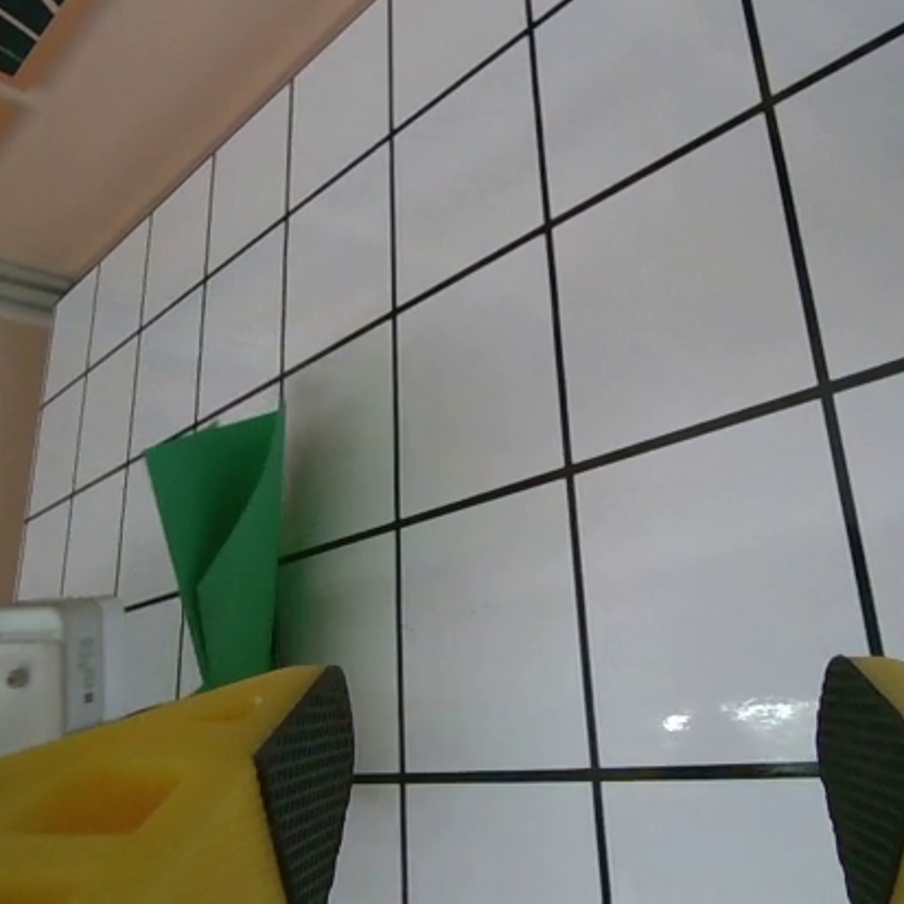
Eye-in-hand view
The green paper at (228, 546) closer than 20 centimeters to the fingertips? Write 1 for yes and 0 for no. 0
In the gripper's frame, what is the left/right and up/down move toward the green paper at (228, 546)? left by 15.2 centimeters and down by 15.9 centimeters
